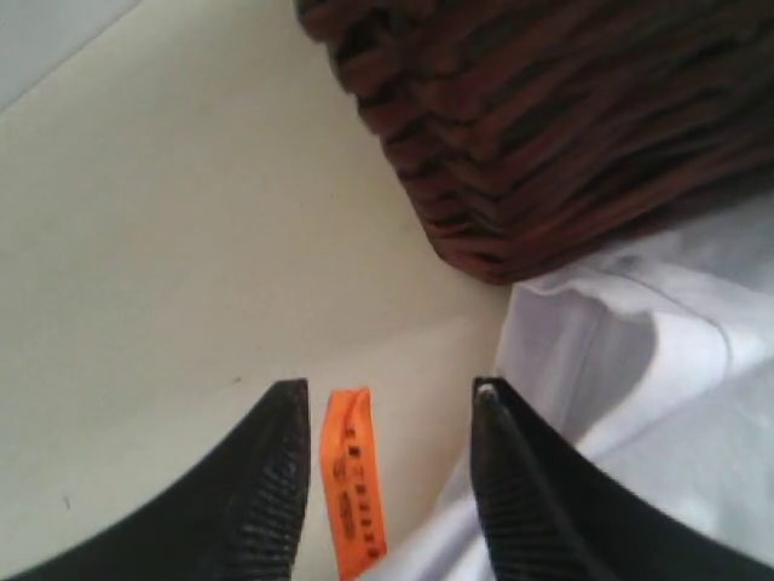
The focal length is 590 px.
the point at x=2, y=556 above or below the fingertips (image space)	Below.
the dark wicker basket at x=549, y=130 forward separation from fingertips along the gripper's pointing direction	0.02 meters.
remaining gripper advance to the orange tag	0.02 meters.
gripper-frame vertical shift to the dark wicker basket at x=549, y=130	Up: 0.06 meters.
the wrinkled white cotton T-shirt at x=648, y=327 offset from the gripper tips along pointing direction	0.02 meters.
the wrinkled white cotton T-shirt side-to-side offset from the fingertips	Right: 0.06 meters.
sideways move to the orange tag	Left: 0.01 meters.
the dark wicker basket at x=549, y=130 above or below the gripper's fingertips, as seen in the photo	Above.
